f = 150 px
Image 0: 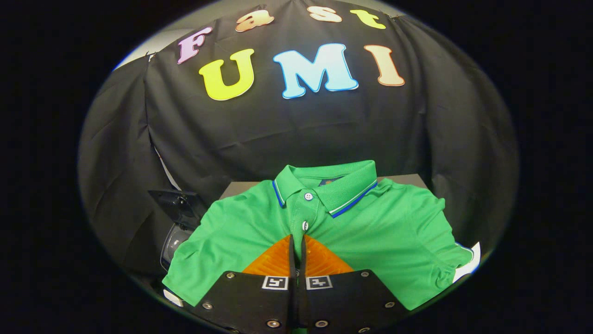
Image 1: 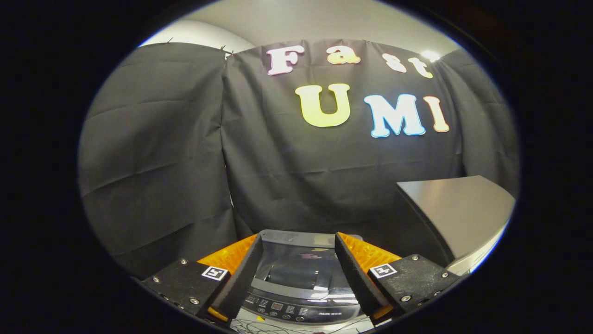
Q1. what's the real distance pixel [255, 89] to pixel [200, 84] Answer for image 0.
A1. 33.3 cm

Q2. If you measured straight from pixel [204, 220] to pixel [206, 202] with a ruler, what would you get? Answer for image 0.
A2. 86.0 cm

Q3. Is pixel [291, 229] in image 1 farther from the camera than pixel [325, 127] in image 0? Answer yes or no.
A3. yes

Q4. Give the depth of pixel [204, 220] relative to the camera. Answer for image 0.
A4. 20.4 cm

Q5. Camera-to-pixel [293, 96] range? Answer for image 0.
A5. 61.0 cm

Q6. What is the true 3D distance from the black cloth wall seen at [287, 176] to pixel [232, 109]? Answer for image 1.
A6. 57.2 cm

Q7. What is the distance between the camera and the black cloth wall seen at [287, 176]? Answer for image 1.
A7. 86.2 cm

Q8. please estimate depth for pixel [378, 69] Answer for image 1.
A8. 67.8 cm

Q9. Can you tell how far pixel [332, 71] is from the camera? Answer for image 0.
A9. 51.4 cm

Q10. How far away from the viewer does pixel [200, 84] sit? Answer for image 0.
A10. 53.8 cm

